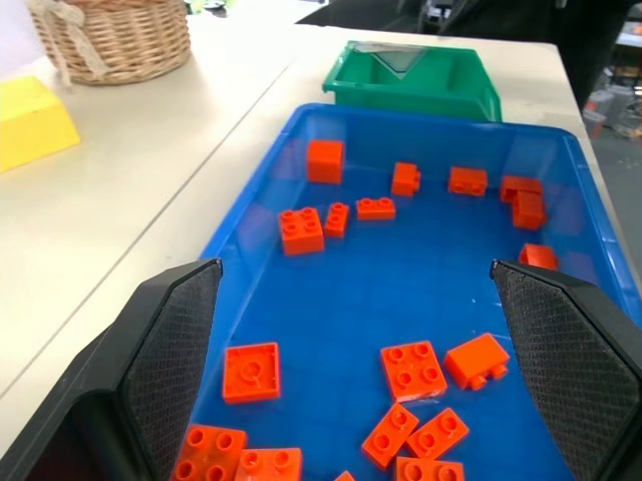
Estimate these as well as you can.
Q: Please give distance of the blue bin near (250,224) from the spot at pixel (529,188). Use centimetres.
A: about 23.2 centimetres
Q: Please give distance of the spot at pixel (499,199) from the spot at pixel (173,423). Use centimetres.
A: about 33.0 centimetres
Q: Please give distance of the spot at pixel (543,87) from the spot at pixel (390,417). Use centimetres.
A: about 51.5 centimetres
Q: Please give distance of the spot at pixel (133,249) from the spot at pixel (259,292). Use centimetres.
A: about 11.6 centimetres
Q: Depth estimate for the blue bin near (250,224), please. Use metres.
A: about 0.263 metres
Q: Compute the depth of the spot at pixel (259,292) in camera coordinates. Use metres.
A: about 0.272 metres
